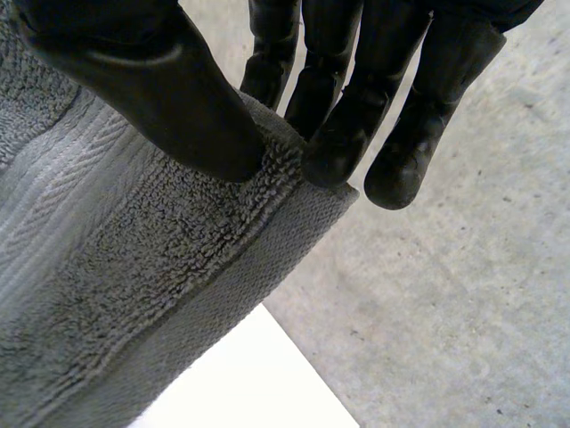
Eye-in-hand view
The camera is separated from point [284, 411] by 38.1cm.
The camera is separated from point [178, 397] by 30.9cm.
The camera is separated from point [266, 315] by 48.2cm.
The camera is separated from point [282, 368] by 42.9cm.
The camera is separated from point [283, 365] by 43.6cm.
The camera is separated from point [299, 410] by 39.9cm.
